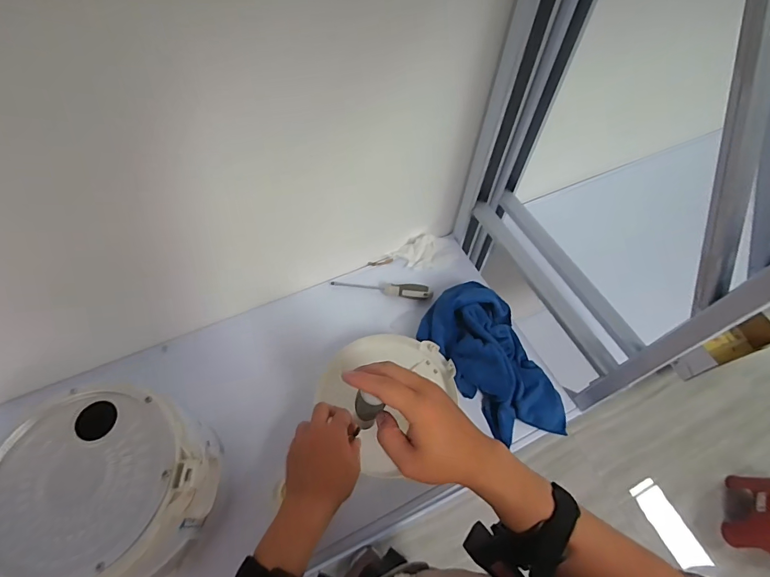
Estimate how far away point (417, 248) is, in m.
0.76
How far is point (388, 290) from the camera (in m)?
0.73
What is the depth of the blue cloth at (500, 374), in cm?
63.9
